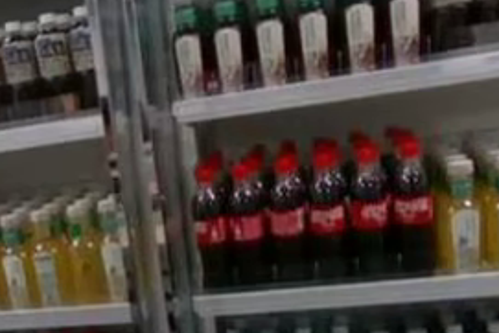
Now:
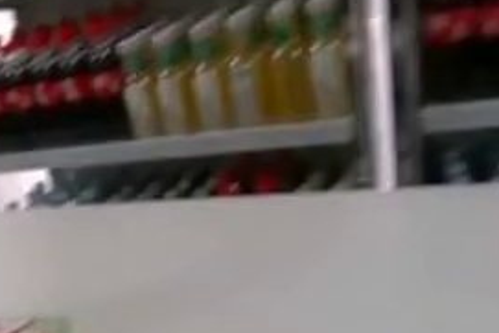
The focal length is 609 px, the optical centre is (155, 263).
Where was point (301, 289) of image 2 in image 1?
out of view
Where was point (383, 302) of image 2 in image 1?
out of view
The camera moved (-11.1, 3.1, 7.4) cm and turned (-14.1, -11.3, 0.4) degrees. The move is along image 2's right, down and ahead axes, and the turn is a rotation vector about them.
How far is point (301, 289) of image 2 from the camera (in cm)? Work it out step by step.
In image 1: out of view, so can't triangulate
Depth by eye ≈ 49.2 cm
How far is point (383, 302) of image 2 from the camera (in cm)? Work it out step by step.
In image 1: out of view, so can't triangulate
Depth by eye ≈ 44.9 cm
